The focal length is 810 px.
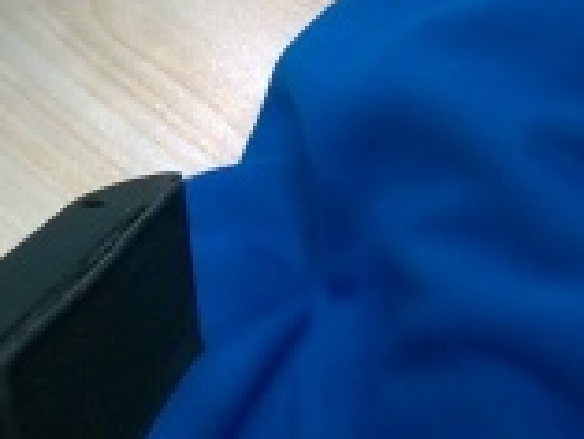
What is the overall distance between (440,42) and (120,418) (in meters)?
0.06

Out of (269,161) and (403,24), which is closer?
(403,24)

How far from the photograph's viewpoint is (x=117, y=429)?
8.2 centimetres

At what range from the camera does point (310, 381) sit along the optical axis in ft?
0.40

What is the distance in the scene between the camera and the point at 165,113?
6.76 inches

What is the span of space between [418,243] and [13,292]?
0.05 metres

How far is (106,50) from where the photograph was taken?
181 millimetres

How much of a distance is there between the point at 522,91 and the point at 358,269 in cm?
3.9

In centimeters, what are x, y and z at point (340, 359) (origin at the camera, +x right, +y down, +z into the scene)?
(0.8, 2.0, 12.2)

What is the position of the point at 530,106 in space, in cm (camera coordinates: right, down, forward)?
(2.9, -1.4, 9.7)

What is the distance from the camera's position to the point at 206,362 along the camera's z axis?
131mm

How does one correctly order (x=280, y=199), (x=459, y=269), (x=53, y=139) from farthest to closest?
(x=53, y=139) → (x=280, y=199) → (x=459, y=269)

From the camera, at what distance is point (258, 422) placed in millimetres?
126

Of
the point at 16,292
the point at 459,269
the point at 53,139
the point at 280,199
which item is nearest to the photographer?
the point at 16,292

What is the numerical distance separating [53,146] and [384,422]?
10.1cm

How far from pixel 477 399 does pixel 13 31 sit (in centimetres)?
14.1

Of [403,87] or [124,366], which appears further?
[403,87]

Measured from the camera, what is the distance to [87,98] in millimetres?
178

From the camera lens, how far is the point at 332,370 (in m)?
0.12

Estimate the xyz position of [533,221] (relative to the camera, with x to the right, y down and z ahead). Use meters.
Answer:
(0.028, 0.000, 0.091)

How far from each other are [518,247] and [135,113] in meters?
0.10

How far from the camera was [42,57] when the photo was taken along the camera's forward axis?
0.604 feet

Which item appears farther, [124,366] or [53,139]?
[53,139]
